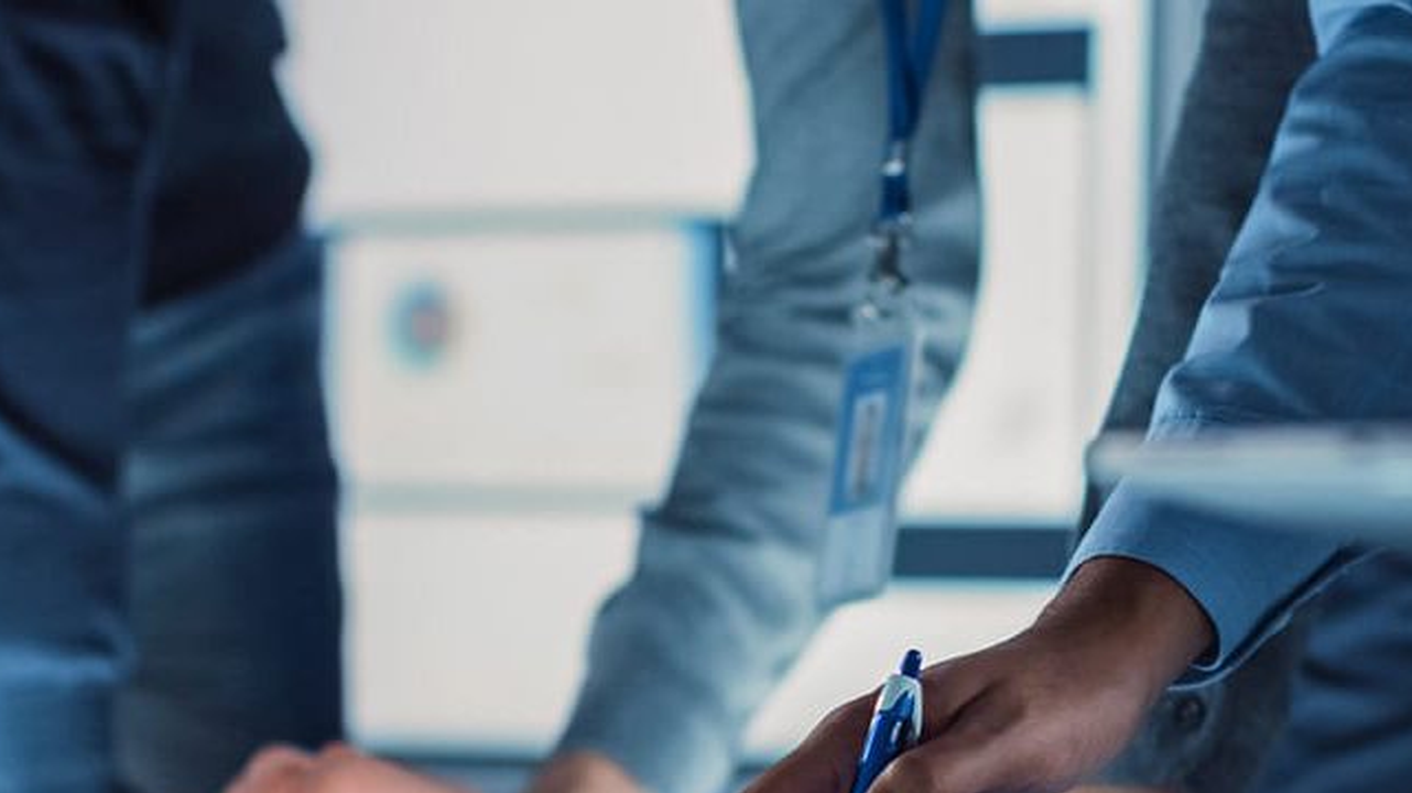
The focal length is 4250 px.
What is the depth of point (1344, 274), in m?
1.374
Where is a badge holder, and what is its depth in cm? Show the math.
Location: (873, 435)
Opposite edges: (851, 598), (899, 223)
Span in the image = √((899 - 851)² + (598 - 223)²) = 378 px
True span ≈ 14.6 cm
Distance = focal length × true span / span in the image = 4250 × 14.6 / 378 = 164.2 cm
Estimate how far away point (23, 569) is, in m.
1.809
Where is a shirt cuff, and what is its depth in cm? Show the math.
Location: (1212, 567)
Opposite edges: (1095, 518), (1298, 600)
Span in the image = √((1298 - 1095)² + (600 - 518)²) = 219 px
True span ≈ 7.0 cm
Distance = focal length × true span / span in the image = 4250 × 7.0 / 219 = 135.8 cm
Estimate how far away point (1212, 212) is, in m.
1.611
